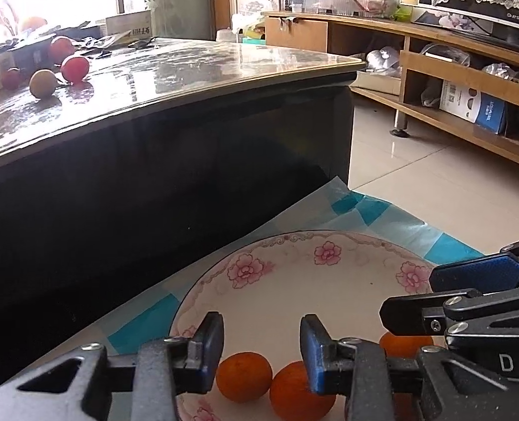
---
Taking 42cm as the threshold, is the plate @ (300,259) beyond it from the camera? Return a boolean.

False

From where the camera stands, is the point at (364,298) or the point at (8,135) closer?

point at (8,135)

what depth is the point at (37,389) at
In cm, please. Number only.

6.7

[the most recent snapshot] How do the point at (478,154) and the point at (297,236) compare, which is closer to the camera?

point at (297,236)

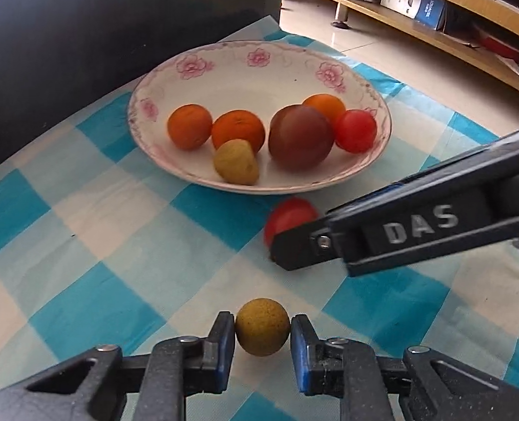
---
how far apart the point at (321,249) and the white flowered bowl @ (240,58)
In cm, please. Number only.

21.1

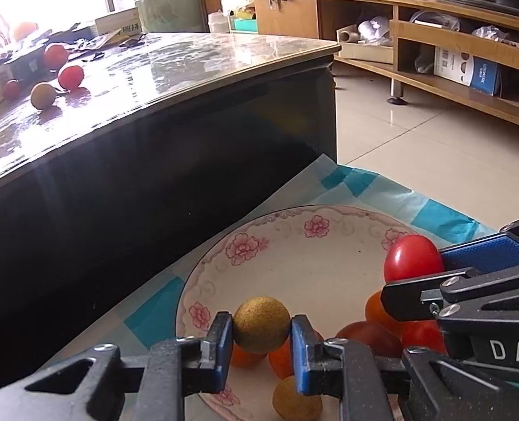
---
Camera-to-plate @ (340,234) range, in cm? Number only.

27.8

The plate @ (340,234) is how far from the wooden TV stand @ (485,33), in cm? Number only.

91.8

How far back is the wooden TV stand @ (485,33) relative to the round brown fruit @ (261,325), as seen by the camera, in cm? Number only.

66.5

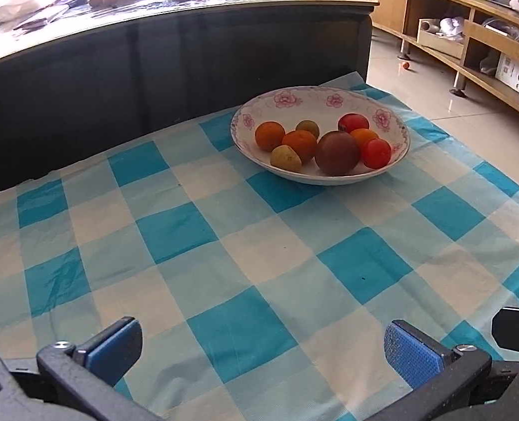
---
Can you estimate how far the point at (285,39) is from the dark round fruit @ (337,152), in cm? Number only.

19.1

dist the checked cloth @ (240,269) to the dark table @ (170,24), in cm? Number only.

27.1

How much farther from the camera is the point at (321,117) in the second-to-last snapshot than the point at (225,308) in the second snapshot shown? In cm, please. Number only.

16.0

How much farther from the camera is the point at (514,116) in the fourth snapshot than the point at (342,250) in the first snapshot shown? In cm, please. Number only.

86.0

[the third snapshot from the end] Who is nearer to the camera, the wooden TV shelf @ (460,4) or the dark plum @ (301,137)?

dark plum

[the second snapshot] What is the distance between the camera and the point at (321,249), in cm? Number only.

15.5

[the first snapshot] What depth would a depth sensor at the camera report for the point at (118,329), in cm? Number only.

22.9

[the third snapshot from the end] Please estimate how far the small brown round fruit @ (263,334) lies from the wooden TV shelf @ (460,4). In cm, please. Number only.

108.0

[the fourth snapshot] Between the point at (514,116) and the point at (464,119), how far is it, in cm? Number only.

27.4

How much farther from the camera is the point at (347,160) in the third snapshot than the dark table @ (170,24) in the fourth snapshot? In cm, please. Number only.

59.0

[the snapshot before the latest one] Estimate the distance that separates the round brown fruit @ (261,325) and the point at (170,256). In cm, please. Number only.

17.1

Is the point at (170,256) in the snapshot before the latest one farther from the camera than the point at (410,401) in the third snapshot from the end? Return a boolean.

True

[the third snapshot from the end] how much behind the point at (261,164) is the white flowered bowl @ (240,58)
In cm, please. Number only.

6.5

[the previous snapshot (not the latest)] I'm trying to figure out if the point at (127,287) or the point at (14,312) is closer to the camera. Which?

point at (14,312)

